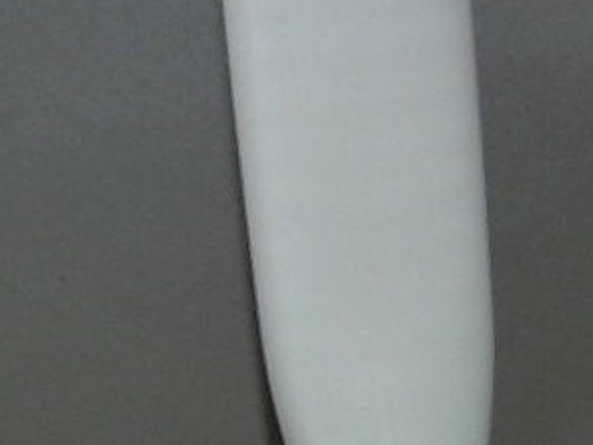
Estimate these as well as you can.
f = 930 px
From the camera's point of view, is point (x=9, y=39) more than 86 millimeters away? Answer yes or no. yes
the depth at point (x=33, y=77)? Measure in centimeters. 20.6 centimeters
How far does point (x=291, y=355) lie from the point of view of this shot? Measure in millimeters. 202 millimeters
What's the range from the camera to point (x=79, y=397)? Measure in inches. 8.3 inches
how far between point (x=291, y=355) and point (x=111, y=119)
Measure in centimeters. 6.6 centimeters
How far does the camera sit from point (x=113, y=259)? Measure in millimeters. 208 millimeters
